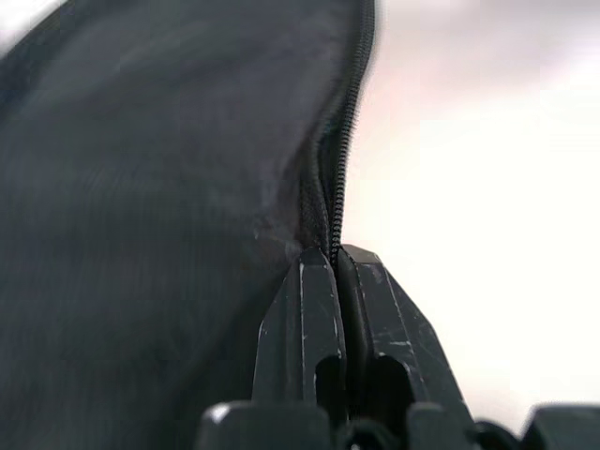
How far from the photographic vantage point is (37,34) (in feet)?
0.65

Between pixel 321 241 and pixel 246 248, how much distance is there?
2.3 centimetres

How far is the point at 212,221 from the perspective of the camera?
0.12 meters

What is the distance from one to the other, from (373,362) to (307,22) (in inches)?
6.35

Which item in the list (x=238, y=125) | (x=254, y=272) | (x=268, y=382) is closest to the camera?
(x=268, y=382)

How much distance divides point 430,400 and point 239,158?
10.0 centimetres

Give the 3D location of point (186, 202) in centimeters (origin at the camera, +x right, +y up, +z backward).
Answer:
(-3.8, 0.8, -12.3)

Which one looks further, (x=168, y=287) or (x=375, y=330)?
(x=168, y=287)

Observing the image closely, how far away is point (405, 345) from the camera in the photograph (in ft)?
0.20

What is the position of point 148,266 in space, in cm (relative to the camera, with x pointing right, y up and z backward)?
(-4.6, -1.2, -11.3)

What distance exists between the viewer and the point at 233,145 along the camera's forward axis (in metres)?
0.14

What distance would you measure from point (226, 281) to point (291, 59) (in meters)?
0.10

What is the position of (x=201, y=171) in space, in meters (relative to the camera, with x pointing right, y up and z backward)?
(-0.035, 0.020, -0.131)

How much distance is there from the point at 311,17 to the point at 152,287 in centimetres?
14.2

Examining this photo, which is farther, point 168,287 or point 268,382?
point 168,287

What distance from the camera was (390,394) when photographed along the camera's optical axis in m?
0.06

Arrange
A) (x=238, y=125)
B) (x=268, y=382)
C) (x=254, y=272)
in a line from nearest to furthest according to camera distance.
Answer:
(x=268, y=382) → (x=254, y=272) → (x=238, y=125)

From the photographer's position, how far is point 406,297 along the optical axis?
7.3 centimetres

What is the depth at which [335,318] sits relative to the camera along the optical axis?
6.5 cm

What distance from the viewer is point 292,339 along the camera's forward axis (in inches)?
2.47

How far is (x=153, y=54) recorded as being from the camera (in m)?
0.18

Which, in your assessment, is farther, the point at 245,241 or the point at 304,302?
the point at 245,241

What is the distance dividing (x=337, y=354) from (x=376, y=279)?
0.02 m
